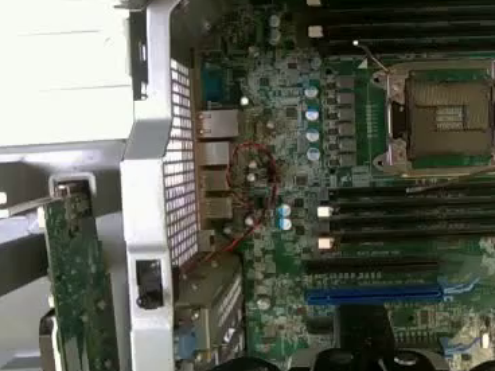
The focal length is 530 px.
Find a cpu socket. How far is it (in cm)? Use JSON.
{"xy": [451, 112], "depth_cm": 35.4}
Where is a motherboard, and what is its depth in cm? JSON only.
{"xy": [404, 137], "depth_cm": 35.4}
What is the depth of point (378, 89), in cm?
35.6
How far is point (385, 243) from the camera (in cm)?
36.2
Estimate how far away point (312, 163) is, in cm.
35.9
